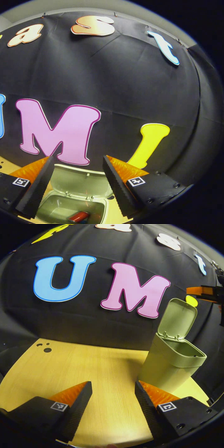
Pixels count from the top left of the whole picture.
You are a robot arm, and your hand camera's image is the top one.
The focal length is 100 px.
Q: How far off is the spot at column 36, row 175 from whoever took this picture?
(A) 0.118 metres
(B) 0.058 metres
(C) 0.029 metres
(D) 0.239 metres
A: B
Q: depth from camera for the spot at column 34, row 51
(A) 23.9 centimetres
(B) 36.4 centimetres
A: A
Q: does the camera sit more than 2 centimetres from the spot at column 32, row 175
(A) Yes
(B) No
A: A
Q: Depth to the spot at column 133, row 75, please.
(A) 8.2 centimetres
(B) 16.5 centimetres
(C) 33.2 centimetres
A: C
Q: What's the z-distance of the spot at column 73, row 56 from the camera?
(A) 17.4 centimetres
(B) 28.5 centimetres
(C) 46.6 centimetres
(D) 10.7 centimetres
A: B
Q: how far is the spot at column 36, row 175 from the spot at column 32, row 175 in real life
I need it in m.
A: 0.004 metres.
